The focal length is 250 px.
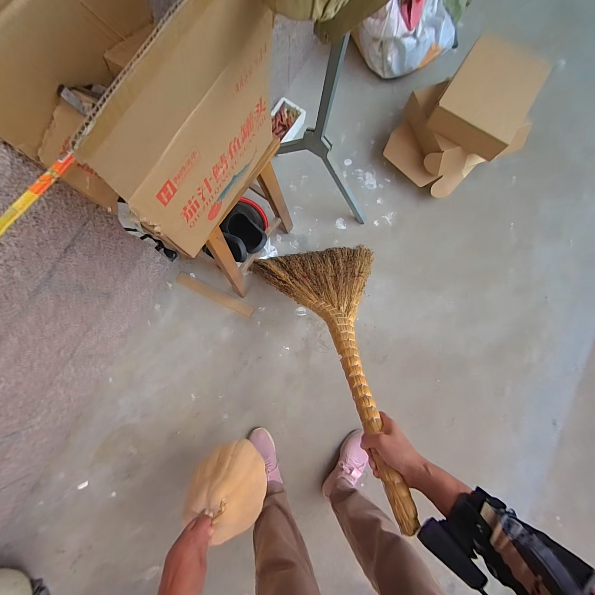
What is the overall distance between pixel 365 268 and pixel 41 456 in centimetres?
111.3

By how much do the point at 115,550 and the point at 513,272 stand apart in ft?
5.595

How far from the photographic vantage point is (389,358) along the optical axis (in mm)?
932

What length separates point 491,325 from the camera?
95.4cm

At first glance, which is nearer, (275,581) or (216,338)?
(275,581)

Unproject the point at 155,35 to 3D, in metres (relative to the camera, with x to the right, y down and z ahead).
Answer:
(-0.098, -0.180, 0.175)

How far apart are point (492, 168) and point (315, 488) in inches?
54.98

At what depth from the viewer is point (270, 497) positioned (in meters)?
0.719

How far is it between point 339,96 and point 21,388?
1380 mm

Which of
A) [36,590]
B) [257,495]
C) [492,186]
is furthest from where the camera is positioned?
[492,186]

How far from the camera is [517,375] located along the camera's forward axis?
3.118 feet

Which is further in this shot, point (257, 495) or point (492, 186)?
point (492, 186)

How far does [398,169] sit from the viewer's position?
38.58 inches

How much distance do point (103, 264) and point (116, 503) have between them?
77.2 cm

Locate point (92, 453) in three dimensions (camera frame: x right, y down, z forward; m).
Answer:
(-0.663, 0.506, 0.824)

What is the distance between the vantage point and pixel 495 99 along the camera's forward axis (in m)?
0.856

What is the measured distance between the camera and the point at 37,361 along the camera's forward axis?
1.902 ft

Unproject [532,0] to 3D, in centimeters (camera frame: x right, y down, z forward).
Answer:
(120.0, -152.0, 130.1)

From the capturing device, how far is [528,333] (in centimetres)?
97.1

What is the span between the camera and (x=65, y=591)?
77.2 centimetres

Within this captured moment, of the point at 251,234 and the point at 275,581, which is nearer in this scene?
the point at 275,581

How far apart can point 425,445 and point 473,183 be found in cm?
101.5

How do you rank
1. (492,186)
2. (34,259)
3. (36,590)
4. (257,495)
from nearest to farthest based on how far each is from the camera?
1. (34,259)
2. (257,495)
3. (36,590)
4. (492,186)
